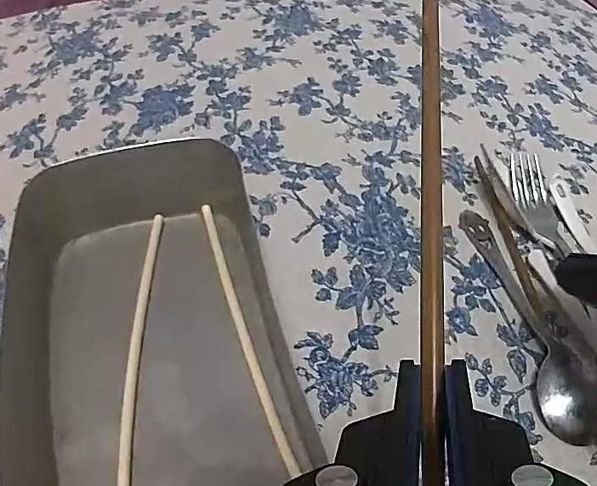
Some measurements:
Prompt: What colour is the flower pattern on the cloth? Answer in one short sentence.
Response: The flower pattern is blue.

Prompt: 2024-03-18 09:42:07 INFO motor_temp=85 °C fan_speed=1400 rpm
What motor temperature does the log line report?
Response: 85 °C

Prompt: I'd like the distance from the camera to the metal tray at 34,314.
Response: Roughly 9.5in

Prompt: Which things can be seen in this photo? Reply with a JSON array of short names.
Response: ["metal tray", "chopsticks", "fork", "spoon", "floral tablecloth", "gripper"]

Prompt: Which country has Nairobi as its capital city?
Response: Kenya

Prompt: Say how far the metal tray at 34,314 is from the spot at pixel 536,425.
Response: Roughly 10.0in

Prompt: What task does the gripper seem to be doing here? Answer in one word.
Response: Sorting

